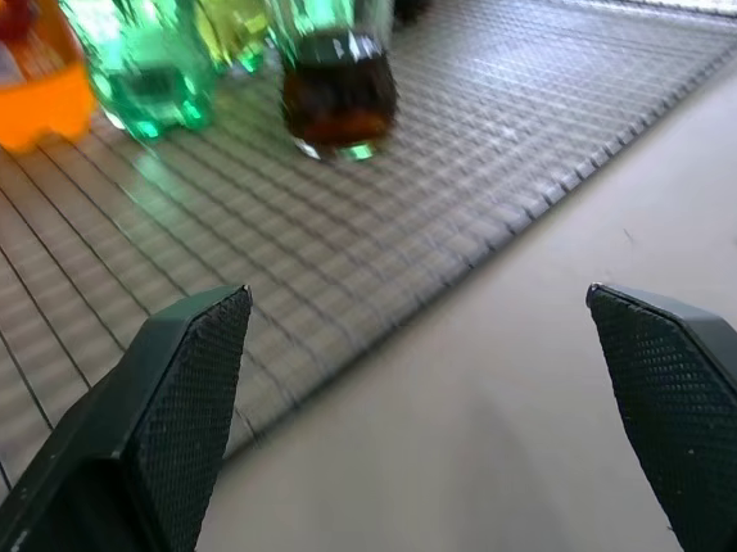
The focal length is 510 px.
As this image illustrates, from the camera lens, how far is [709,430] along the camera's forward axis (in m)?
0.067

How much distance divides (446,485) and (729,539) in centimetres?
6.4

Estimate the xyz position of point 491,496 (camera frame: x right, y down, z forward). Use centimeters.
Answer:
(2.8, 5.1, 11.6)

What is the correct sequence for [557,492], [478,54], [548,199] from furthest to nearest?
[478,54], [548,199], [557,492]

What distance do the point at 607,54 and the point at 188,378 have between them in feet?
1.108

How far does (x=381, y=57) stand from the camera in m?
0.214

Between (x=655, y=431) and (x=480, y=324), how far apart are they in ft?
0.255

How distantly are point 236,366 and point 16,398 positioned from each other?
0.284ft

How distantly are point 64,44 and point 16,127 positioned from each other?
4.6 cm

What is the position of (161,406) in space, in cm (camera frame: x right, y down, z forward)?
(-2.6, 1.7, 6.5)

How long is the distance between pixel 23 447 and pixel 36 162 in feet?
0.542

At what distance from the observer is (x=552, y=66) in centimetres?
30.4

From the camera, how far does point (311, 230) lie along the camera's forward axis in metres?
0.192

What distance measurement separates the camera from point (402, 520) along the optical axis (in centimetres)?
11.4

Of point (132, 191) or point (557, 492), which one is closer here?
point (557, 492)

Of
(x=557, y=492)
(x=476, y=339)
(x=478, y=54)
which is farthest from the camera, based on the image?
(x=478, y=54)

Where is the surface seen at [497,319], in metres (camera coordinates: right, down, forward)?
(0.040, 0.013, 0.157)

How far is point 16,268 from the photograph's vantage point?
0.182 meters

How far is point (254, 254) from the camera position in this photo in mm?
182

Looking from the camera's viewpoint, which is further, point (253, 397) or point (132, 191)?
point (132, 191)

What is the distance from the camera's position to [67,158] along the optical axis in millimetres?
243

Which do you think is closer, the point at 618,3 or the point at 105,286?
the point at 105,286

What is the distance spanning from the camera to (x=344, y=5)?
197 mm
